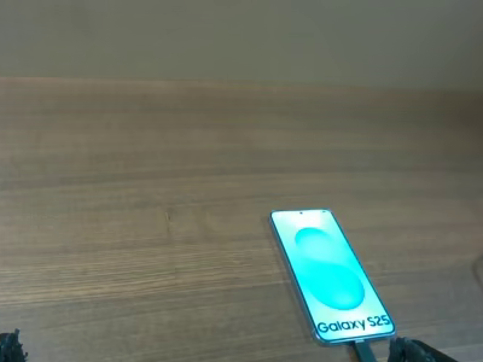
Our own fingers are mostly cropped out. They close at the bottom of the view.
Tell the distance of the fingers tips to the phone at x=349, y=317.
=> 25.5 cm
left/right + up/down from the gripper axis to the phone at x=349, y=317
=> right: 11.1 cm, then down: 14.2 cm
